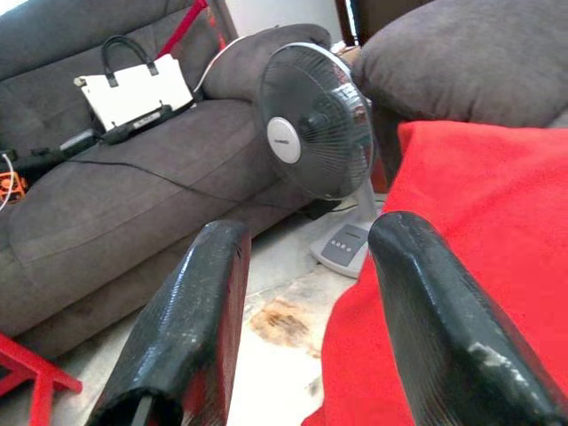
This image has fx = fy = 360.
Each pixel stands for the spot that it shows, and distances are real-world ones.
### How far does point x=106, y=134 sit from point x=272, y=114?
497 mm

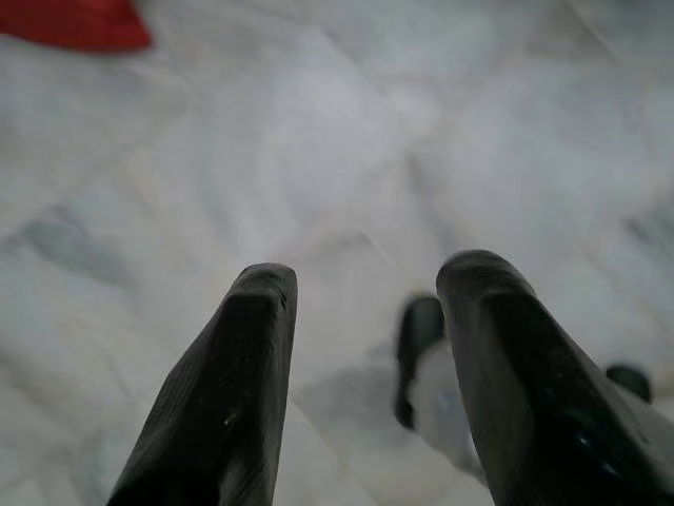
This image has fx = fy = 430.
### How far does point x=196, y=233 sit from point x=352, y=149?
263 mm

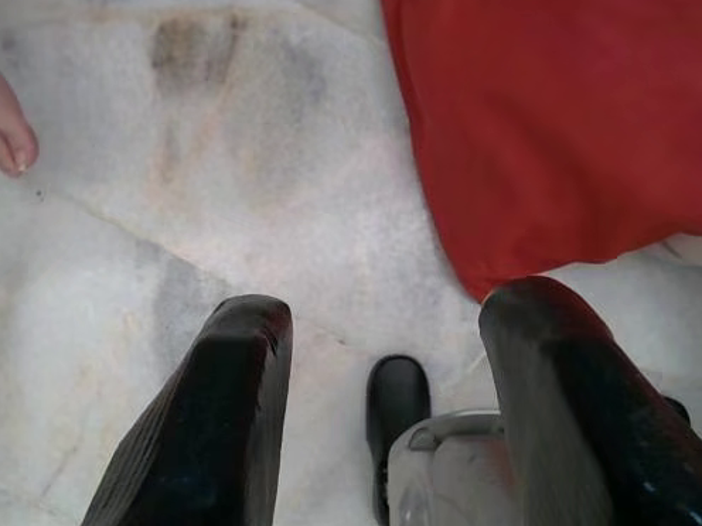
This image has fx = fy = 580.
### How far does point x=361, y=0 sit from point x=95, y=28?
302 mm

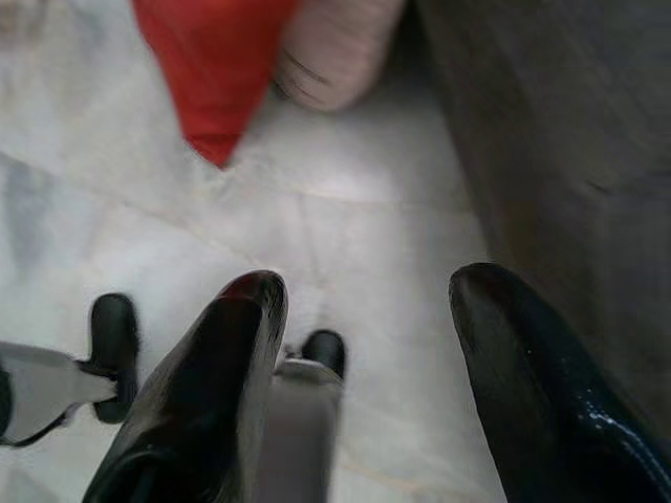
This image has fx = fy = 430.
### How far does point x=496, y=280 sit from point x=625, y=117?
207 mm

